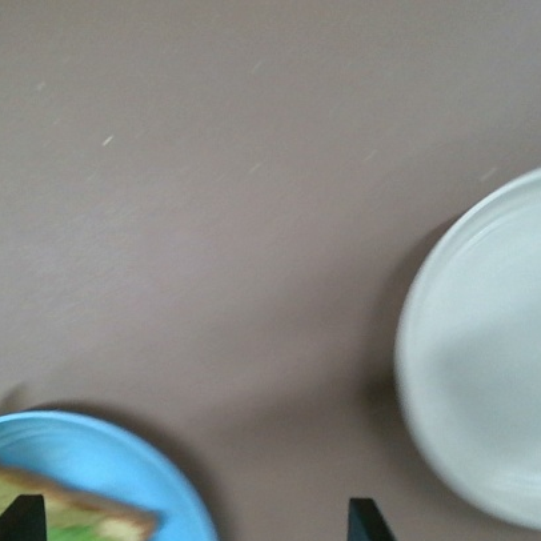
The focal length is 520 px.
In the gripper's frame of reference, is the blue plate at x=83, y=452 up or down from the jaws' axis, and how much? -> The up/down offset of the blue plate at x=83, y=452 from the tool axis, in the end effector's frame, is 1.3 in down.
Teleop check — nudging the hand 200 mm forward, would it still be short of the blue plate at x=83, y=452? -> nope
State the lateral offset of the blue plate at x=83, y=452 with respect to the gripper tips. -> 3.1 in to the left to line up with the blue plate at x=83, y=452.
